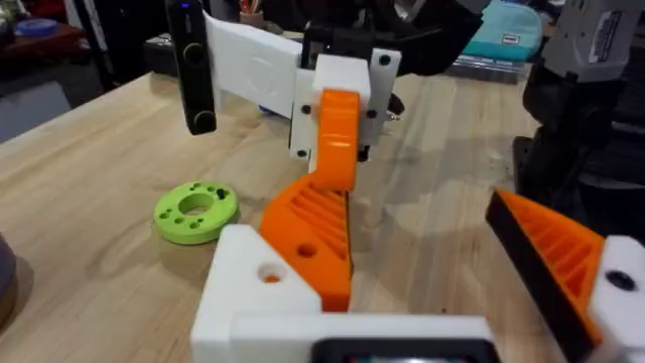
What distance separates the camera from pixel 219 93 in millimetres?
326

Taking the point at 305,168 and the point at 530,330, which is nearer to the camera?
the point at 530,330

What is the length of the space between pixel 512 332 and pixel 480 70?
0.570m

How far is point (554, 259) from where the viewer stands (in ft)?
0.570

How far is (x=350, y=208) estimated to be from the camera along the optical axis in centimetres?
43.2

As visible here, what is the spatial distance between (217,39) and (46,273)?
275mm

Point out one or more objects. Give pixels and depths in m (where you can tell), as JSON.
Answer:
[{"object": "holder", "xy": [169, 228], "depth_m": 0.373}, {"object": "bright green ring", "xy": [195, 211]}]

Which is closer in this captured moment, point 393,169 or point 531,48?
point 393,169

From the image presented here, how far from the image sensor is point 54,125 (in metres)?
0.579

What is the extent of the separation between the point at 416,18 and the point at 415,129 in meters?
0.265

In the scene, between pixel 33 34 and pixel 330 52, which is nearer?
pixel 330 52

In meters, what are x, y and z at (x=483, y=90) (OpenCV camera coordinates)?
(0.314, -0.182, 0.704)

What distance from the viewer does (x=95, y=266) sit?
1.176 ft

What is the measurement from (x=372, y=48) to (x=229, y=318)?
17.9 centimetres

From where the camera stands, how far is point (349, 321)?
120mm

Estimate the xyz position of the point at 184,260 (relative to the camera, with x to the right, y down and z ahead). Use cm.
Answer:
(-13.4, 7.5, 36.7)

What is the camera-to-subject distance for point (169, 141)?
54.6 centimetres

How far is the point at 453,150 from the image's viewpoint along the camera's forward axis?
1.749 feet
